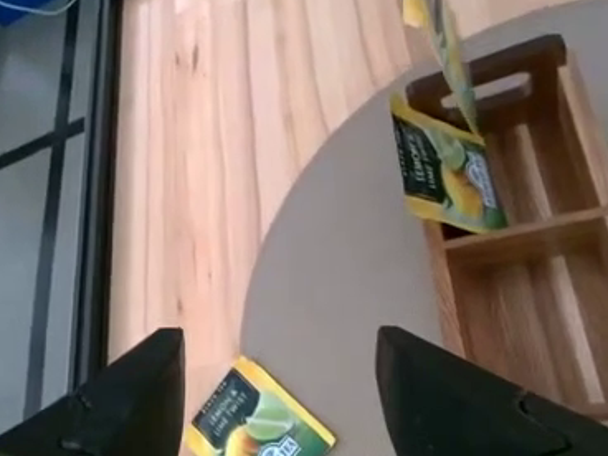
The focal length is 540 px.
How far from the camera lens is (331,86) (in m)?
0.38

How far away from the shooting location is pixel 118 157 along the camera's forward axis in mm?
445

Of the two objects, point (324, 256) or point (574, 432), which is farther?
point (324, 256)

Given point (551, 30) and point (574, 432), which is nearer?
point (574, 432)

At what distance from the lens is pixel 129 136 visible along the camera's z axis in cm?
45.0

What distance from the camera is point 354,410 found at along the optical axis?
0.952ft

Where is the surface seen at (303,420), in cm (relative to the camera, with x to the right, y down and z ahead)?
(-0.1, 10.7, 29.4)

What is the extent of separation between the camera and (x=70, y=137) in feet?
6.11

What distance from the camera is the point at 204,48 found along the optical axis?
45.1 cm

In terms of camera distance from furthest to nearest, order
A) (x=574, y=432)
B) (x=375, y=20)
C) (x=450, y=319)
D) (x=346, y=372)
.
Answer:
(x=375, y=20) > (x=346, y=372) > (x=450, y=319) > (x=574, y=432)

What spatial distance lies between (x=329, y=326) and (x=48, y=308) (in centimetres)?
152.2

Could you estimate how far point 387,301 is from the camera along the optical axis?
306 millimetres

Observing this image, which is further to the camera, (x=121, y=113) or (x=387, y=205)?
(x=121, y=113)

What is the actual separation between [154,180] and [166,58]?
4.80 inches

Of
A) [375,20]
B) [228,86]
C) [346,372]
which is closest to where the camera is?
[346,372]

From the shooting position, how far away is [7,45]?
2302 mm

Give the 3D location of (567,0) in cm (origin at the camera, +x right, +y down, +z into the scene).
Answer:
(14.9, -13.0, 33.6)

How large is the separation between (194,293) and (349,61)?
19.3cm

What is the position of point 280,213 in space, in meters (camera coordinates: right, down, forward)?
(-0.017, -0.009, 0.358)

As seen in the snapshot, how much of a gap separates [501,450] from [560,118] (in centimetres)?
25.4

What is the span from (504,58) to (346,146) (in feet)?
0.39

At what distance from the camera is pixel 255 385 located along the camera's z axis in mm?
313

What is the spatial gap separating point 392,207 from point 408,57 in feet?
0.35
